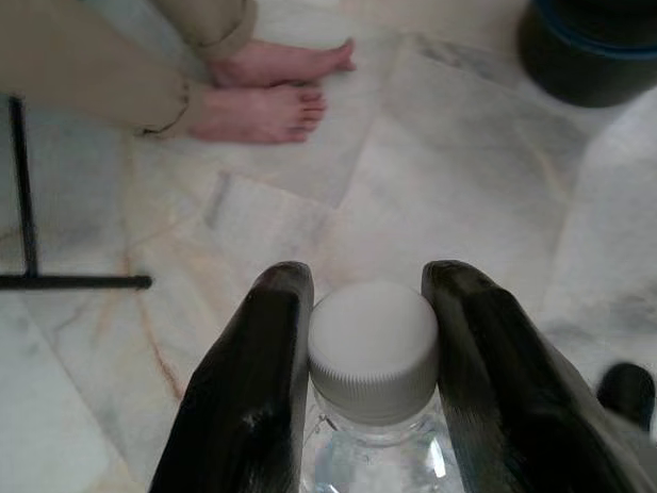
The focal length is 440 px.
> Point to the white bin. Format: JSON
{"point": null}
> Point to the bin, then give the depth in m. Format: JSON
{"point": [604, 47], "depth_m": 0.508}
